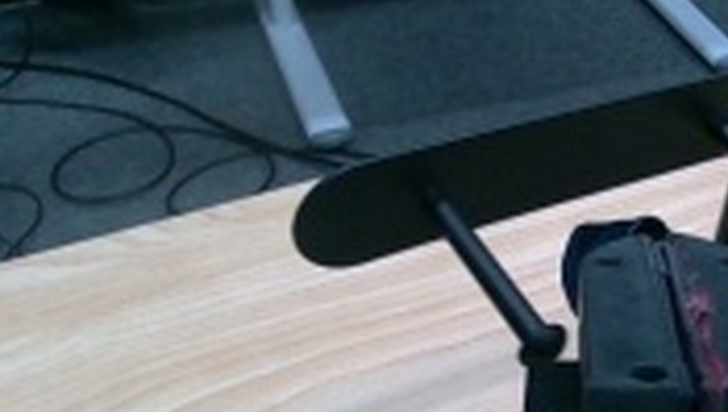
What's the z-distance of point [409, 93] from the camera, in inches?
Close to 63.1 in.
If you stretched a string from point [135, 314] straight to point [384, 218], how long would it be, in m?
About 0.265 m apart.
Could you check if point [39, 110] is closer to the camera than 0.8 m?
No
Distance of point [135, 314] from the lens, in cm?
I'd say 41.0 cm.
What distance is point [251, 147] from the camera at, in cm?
151.0 cm from the camera.
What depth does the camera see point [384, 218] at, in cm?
Roughly 16.8 cm from the viewpoint.
